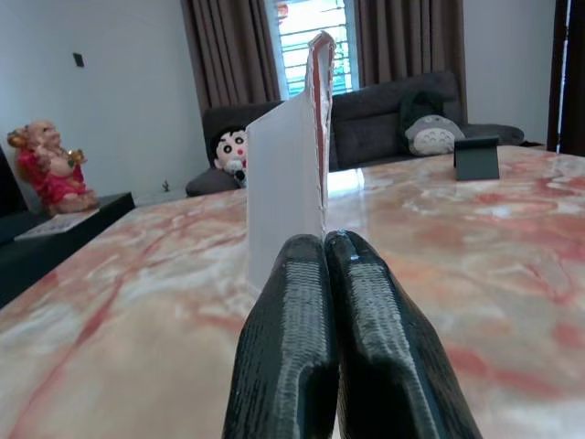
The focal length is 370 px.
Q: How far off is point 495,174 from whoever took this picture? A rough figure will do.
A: 61 cm
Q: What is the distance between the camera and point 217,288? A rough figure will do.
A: 39 cm
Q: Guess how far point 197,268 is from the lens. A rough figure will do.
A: 45 cm
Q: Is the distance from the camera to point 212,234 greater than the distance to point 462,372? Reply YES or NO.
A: YES
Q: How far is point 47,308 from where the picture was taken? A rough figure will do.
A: 43 cm
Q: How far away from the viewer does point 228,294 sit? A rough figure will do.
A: 38 cm
